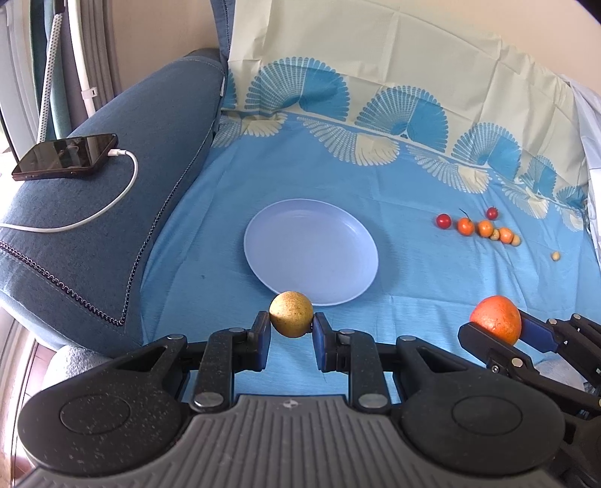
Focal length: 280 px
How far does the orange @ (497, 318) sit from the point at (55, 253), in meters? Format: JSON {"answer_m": 0.350}
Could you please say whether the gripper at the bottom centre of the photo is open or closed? Closed around a round object.
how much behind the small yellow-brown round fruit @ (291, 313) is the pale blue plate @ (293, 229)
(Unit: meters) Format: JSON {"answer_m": 0.285}
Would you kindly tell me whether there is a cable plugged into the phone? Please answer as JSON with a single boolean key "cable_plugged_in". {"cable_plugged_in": true}
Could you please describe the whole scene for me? A black gripper reaches over a soft surface covered with blue and cream fabric in a shell-like pattern, holding a round tan object near a pale blue plate. Small red, orange and tan round items lie to the right, with a larger orange one beside another black gripper-like part at the right edge. On the left, a phone with a white cable plugged in rests on a blue padded armrest.
